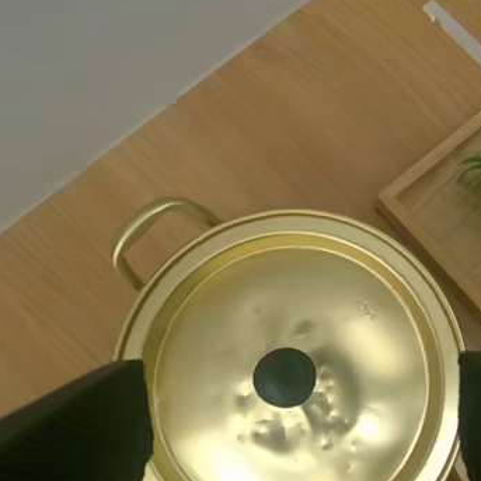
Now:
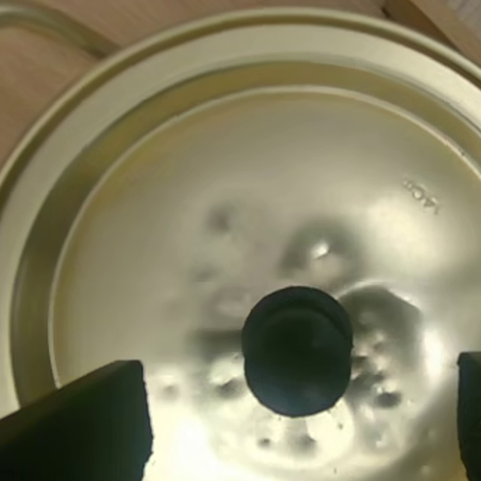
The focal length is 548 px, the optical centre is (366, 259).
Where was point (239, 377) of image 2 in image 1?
[251, 391]
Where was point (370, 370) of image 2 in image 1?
[324, 401]
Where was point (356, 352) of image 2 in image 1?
[317, 389]
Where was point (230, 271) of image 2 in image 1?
[257, 337]
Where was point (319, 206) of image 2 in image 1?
[308, 308]
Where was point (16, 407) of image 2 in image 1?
hidden
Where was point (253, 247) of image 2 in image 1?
[270, 326]
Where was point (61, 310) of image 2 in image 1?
[166, 349]
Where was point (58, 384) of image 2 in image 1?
[156, 390]
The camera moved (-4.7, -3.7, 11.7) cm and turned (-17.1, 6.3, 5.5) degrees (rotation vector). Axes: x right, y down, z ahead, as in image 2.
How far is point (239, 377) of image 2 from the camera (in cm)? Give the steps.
Same point in image 1: (251, 391)
Lens distortion: small
Corrected for the turn = (251, 391) rotated by (17.1, -6.3, -5.5) degrees = (196, 240)
Disparity in y = 240 - 377 = -137 px
Pixels from centre = 240 - 259 = -19 px
Depth = (focal length * move down - pixels from centre * move ahead) / disparity = (548 * (-3.7) - (-19) * 11.7) / (-137) = (-2027.6 - (-222.3)) / (-137) = -1805.3 / (-137) = 13.2 cm
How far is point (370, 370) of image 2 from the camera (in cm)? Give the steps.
Same point in image 1: (324, 401)
Lens distortion: small
Corrected for the turn = (324, 401) rotated by (17.1, -6.3, -5.5) degrees = (270, 241)
Disparity in y = 241 - 370 = -129 px
Pixels from centre = 241 - 259 = -18 px
Depth = (focal length * move down - pixels from centre * move ahead) / disparity = (548 * (-3.7) - (-18) * 11.7) / (-129) = (-2027.6 - (-210.6)) / (-129) = -1817 / (-129) = 14.1 cm
